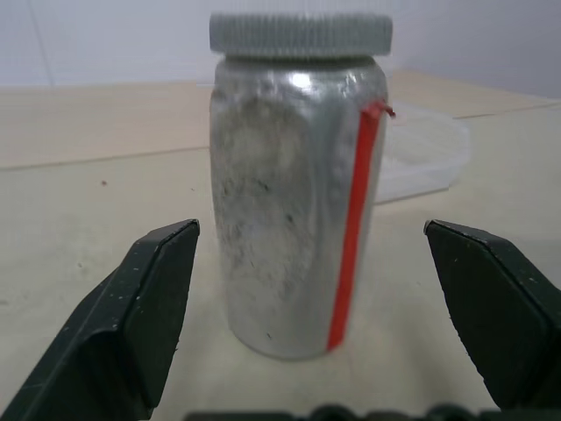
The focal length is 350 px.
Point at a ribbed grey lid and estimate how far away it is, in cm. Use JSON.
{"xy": [248, 35], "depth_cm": 7.9}
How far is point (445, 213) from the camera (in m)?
0.241
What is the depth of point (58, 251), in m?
0.185
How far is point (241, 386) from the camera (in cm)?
12.0
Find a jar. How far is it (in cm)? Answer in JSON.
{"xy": [294, 171], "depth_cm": 8.9}
